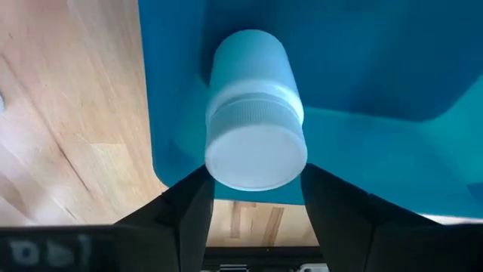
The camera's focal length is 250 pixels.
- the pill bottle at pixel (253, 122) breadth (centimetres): 3.7
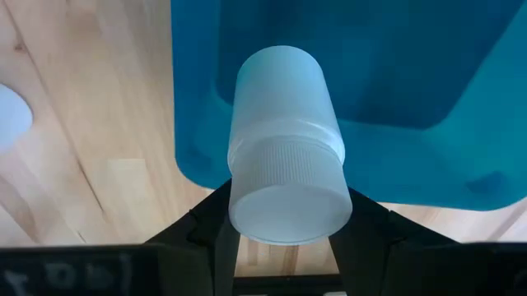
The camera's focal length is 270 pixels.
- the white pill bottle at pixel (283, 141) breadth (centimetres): 3.8
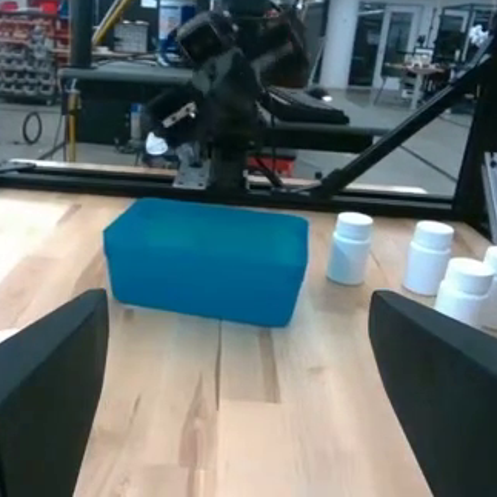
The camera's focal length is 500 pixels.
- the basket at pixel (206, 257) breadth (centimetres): 18.5
